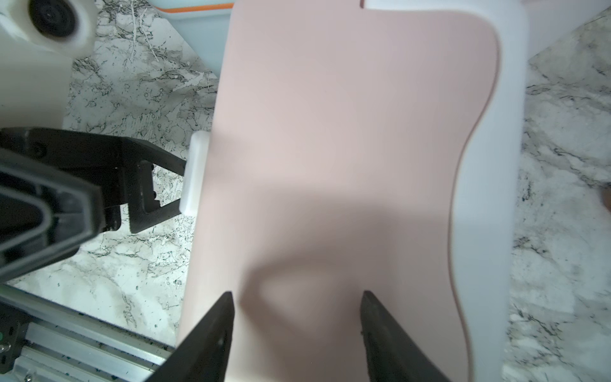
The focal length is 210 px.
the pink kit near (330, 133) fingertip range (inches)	3.0
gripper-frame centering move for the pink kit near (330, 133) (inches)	right: 0.6; up: 2.5
